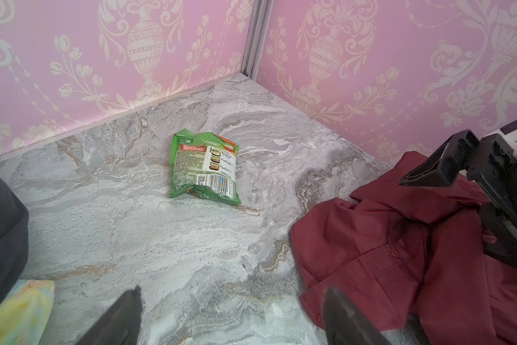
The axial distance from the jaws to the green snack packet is 0.32 metres.
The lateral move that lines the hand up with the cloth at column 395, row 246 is 0.21 metres to the right.
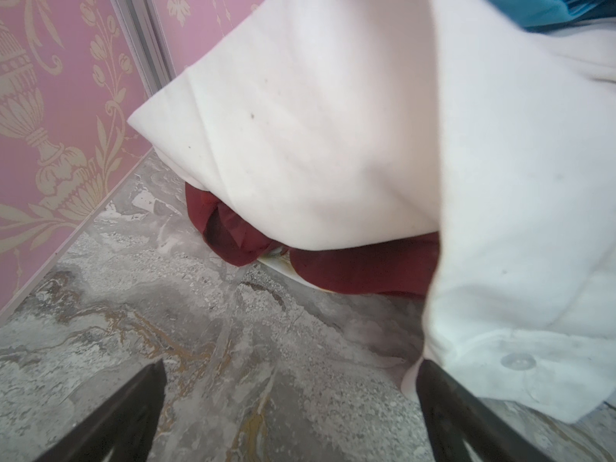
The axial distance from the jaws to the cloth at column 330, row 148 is 0.04 metres.
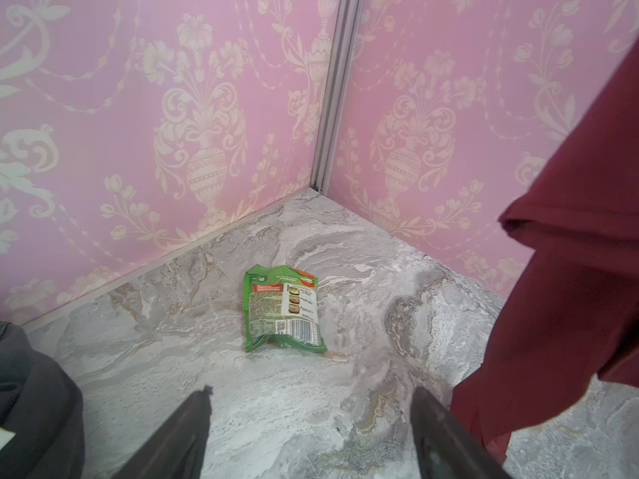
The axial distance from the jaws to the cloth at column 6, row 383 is 0.10 metres.
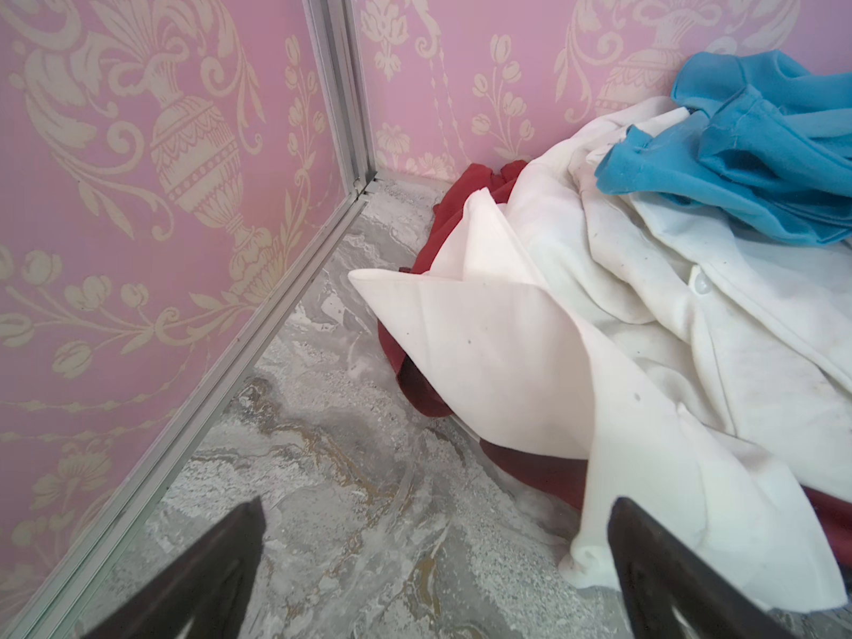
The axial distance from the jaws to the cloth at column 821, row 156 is 0.13 metres.
